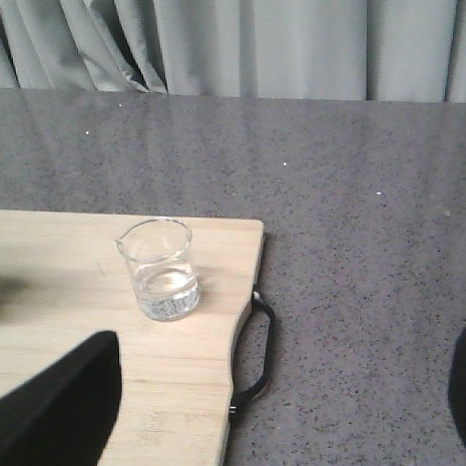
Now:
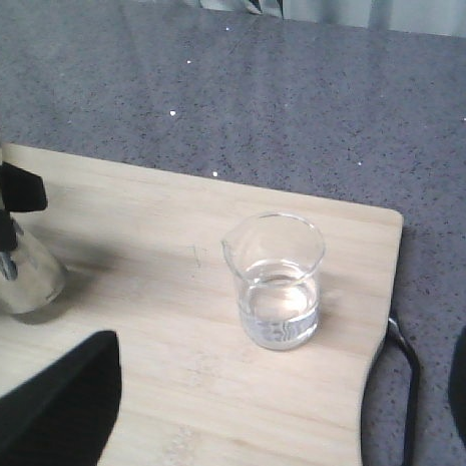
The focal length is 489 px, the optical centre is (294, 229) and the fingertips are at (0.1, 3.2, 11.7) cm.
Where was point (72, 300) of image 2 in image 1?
out of view
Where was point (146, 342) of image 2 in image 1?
[64, 330]
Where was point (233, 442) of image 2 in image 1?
[136, 381]
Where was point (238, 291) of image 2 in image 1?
[134, 285]
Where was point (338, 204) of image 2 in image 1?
[215, 221]
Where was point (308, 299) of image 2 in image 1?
[187, 279]
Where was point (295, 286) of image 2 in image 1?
[176, 272]
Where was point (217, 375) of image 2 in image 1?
[122, 342]
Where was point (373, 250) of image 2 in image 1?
[240, 247]
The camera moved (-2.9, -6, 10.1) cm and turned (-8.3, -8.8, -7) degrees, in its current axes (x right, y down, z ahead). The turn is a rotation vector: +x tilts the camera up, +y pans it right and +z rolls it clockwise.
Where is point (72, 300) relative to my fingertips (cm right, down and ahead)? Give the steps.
Match in image 1: out of view, so can't triangulate
Depth by eye ≈ 28.8 cm
Right of the camera ≈ -12.9 cm
Down from the camera ≈ 4.1 cm
Offset = (right, down, depth) - fingertips = (-12.9, 4.1, 28.8) - (0.1, 3.2, 11.7) = (-13.0, 0.9, 17.1) cm
Would closing now pinch that exact spot? no
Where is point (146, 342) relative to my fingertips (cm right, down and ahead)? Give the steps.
Match in image 1: (64, 330)
Lens distortion: small
Without the rotation = (64, 330) rotated by (8.3, 8.8, 7) degrees = (147, 232)
Parallax in y = 232 - 342 = -110 px
Pixels from centre = 232 - 229 = 3 px
Depth = (focal length * move down - pixels from centre * move ahead) / parallax = (489 * (-6) - 3 * 10.1) / (-110) = (-2934 - 30.3) / (-110) = -2964.3 / (-110) = 26.9 cm
Right of the camera = (x - centre x) * depth / focal length = (146 - 294) * 26.9 / 489 = -8.1 cm
Down from the camera = (y - centre y) * depth / focal length = (342 - 229) * 26.9 / 489 = 6.2 cm
Offset = (right, down, depth) - fingertips = (-8.1, 6.2, 26.9) - (0.1, 3.2, 11.7) = (-8.2, 3.0, 15.2) cm
Would closing now pinch that exact spot? no
